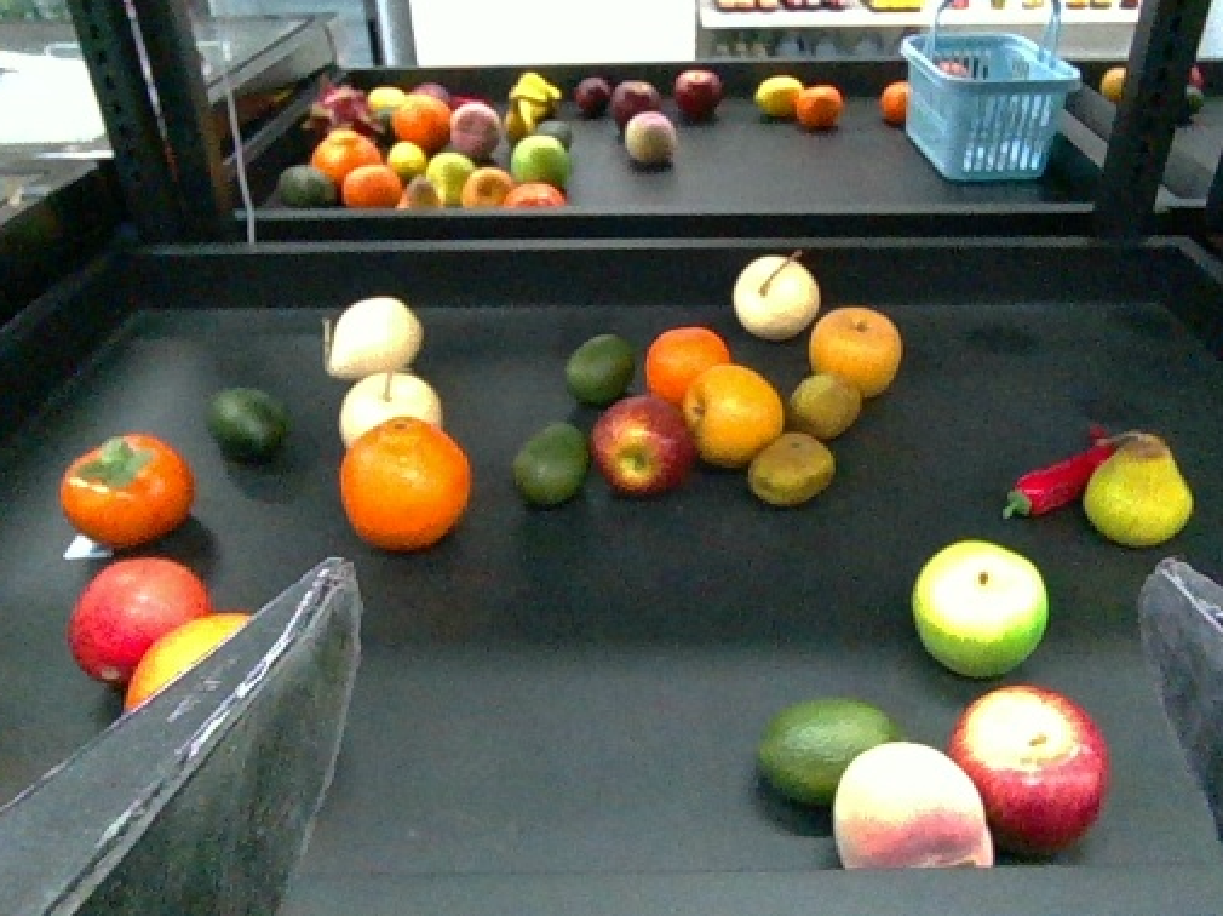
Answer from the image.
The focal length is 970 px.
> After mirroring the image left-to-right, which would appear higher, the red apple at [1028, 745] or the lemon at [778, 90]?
The lemon.
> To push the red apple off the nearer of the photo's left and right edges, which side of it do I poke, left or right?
Left.
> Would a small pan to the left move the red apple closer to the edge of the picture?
Yes.
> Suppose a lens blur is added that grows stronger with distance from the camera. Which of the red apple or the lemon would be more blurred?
The lemon.
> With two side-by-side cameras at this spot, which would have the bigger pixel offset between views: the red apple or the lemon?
The red apple.
